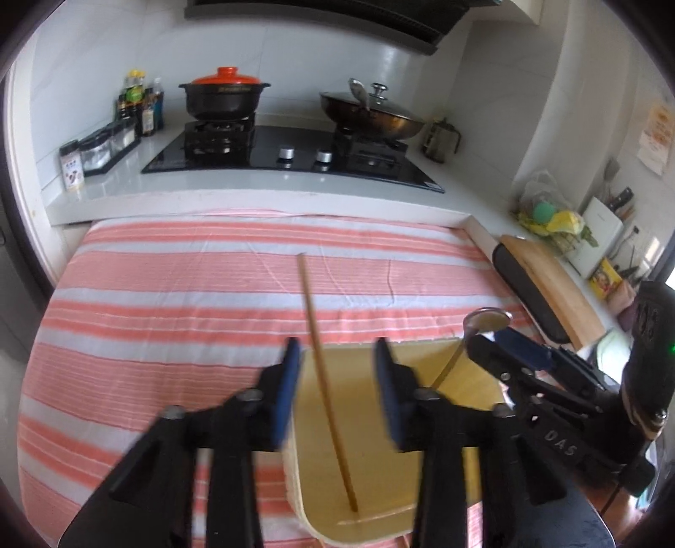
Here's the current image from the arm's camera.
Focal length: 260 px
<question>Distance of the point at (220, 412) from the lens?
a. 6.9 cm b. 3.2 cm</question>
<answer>a.</answer>
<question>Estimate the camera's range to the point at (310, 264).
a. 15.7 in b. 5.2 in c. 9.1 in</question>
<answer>a.</answer>
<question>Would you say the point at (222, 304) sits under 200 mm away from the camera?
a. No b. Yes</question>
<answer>a.</answer>
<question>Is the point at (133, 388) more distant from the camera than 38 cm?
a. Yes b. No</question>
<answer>b.</answer>
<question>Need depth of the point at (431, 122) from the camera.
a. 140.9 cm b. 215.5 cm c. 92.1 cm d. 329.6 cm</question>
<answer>c.</answer>
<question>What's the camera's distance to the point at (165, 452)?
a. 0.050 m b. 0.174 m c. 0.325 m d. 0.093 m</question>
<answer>a.</answer>
